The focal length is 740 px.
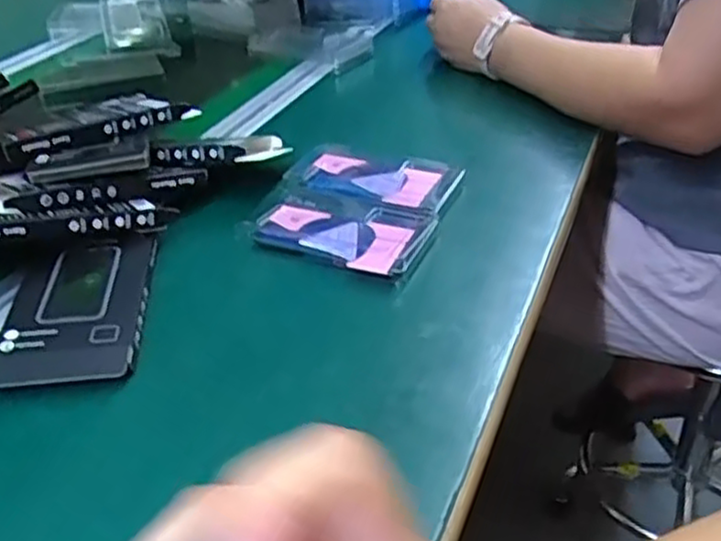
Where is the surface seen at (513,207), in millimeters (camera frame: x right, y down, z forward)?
(114, -47, 545)

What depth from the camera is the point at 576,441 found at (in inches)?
43.80

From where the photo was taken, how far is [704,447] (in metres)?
1.037

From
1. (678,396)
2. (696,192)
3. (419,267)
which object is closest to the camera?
(419,267)

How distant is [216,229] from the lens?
0.529 metres

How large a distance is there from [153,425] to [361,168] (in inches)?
11.32

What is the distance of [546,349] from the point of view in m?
1.080

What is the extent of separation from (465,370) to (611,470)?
79.8 cm

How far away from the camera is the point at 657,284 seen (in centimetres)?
70.7

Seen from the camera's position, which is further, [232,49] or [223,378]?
[232,49]

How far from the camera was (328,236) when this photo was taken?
0.501m

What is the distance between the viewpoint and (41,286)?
0.469 m

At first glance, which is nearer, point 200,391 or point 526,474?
point 200,391

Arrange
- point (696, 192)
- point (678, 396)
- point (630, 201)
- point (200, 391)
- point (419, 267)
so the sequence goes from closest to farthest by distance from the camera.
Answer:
point (200, 391) < point (419, 267) < point (696, 192) < point (630, 201) < point (678, 396)

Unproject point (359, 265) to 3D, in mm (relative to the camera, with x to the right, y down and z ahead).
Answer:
(-1, -3, 479)

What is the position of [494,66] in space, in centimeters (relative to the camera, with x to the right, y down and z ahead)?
(13.3, -20.3, 72.9)

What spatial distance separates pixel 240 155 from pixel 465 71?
32.1cm

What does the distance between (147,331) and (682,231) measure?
19.41 inches

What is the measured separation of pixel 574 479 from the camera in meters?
1.119

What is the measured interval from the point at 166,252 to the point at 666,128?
398 millimetres

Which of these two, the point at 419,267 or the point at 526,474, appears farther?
the point at 526,474

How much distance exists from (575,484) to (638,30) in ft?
2.224

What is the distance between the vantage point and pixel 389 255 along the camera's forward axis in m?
0.484
